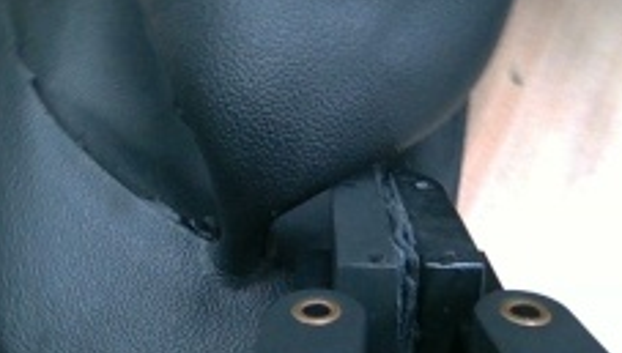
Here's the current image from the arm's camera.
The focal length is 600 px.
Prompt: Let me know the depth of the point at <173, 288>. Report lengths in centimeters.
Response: Roughly 10.4 cm from the viewpoint.

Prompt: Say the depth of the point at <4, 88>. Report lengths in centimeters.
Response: 10.9 cm from the camera.

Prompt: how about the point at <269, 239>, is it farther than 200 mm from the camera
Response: Nope

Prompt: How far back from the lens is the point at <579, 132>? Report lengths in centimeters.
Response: 17.6 cm or so.

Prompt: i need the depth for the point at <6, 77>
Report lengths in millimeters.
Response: Close to 110 mm.

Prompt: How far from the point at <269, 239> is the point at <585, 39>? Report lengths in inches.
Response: Estimated: 5.6 in.

